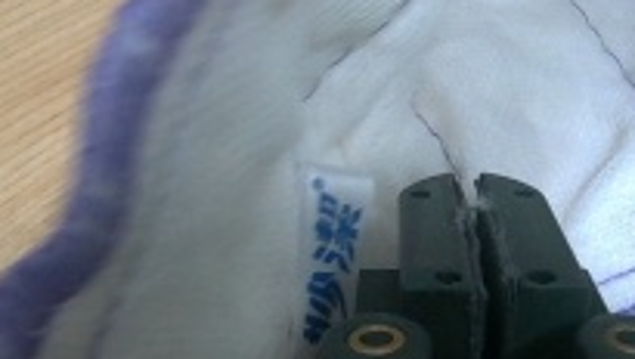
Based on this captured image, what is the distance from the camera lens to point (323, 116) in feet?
0.36

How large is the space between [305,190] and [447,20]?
4.4cm

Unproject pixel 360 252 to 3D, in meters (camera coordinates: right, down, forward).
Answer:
(0.007, 0.011, 0.098)

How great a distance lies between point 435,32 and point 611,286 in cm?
5.4

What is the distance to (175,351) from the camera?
96 mm

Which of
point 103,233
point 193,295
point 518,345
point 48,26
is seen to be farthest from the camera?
point 48,26

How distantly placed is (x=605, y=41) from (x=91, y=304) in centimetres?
9.6

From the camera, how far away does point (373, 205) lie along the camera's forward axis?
0.10 metres

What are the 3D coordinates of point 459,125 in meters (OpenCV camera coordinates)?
(0.023, -0.009, 0.108)

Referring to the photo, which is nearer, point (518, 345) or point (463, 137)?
point (518, 345)

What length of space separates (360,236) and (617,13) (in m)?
0.07

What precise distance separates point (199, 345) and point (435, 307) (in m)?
0.04

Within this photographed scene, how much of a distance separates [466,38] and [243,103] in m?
0.04

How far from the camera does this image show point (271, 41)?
0.10 m

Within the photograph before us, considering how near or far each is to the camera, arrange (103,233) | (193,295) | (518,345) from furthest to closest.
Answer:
(103,233) > (193,295) > (518,345)

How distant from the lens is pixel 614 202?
0.10 metres

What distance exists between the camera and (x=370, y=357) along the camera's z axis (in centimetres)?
6.7

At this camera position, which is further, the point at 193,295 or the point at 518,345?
the point at 193,295

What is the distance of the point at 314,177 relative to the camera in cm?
10.2

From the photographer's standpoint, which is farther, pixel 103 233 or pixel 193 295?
pixel 103 233

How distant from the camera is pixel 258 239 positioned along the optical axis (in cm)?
9.9

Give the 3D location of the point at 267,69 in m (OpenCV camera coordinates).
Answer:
(-0.007, -0.017, 0.104)

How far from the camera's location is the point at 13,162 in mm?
131
